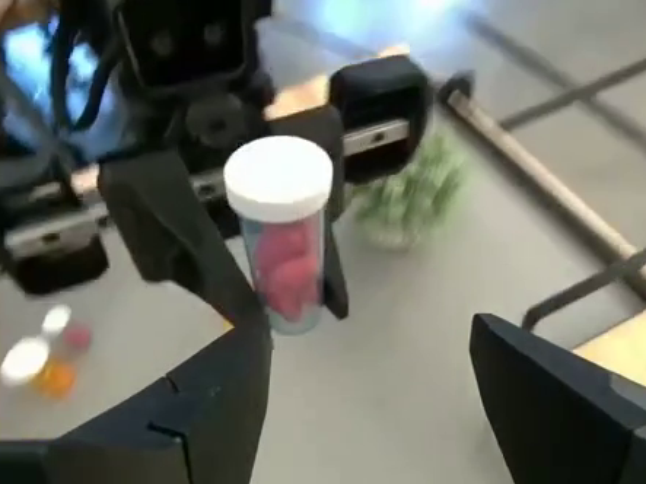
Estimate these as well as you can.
Distance of the bottle at (285, 232) from the lens, in inches? No need to be exact. Return JSON. -> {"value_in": 4}
Quick one: is the bottle at (285, 232) leftward of the tool tip? Return JSON. -> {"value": true}
